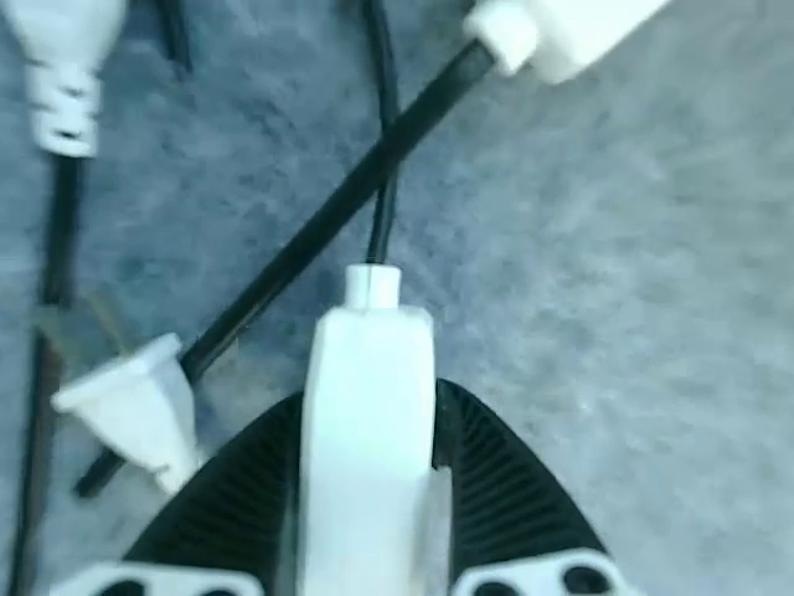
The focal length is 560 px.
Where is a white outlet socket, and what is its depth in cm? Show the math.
Location: (367, 354)
Opposite edges: (300, 428), (433, 434)
Apparent size = √((433 − 300)² + (434 − 428)²) = 133 px
True size ≈ 2.5 cm
Depth = focal length × true size / apparent size = 560 × 2.5 / 133 = 10.5 cm
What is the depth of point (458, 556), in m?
0.08
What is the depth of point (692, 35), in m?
0.12
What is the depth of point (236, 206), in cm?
11.7
